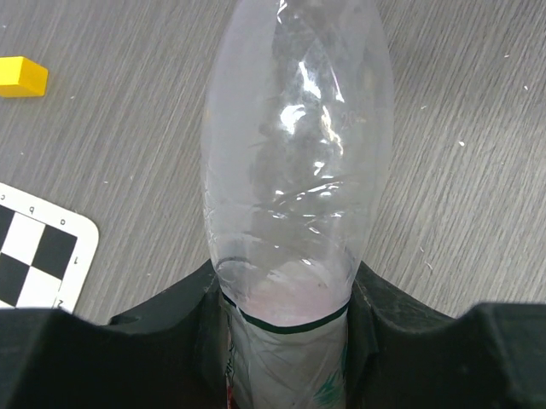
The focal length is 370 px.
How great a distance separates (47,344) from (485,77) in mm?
257

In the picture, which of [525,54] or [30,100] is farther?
[30,100]

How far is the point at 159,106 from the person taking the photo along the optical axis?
0.297 meters

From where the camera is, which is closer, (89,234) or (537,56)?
(537,56)

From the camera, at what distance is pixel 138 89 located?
0.306 m

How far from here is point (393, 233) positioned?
22.6 cm

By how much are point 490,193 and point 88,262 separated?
29.2cm

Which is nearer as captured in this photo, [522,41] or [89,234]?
[522,41]

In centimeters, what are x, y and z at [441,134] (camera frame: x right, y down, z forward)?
(10.6, -4.4, 22.5)

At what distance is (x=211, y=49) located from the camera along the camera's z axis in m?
0.288

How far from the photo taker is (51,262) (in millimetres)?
309

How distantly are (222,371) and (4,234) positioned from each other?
32.0 centimetres

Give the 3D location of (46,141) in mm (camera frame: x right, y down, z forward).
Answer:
(-198, -56, 331)

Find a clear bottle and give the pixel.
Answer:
(298, 154)

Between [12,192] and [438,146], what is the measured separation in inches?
13.83

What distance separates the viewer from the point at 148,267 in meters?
0.281

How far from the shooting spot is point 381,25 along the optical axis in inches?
9.53

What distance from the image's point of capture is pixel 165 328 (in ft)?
0.211
